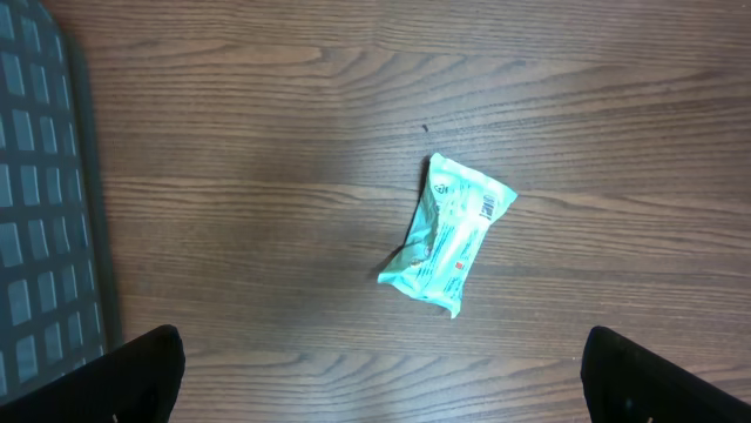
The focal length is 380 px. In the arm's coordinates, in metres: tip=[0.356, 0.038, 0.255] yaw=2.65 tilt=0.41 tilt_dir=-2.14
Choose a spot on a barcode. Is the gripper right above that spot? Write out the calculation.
Barcode: at (488, 200)
Where the gripper would land: (366, 234)
Error right in the image ≈ 0.105 m
Error up in the image ≈ 0.032 m
Image right, in the arm's axes = (cos(yaw), sin(yaw)) = (cos(2.65), sin(2.65)) = (-0.882, 0.472)
Image up, in the arm's axes = (-sin(yaw), cos(yaw)) = (-0.472, -0.882)
Move = error right × image right + error up × image up = 0.105 × (-0.882, 0.472) + 0.032 × (-0.472, -0.882) = (-0.108, 0.021) m
Goal = tip + move = (0.356, 0.038) + (-0.108, 0.021) = (0.248, 0.059) m
Distance to move = √((-0.108)² + 0.021²) = 0.110 m
Lined up (within 0.02 m)? 0.110 ≥ 0.02, so no
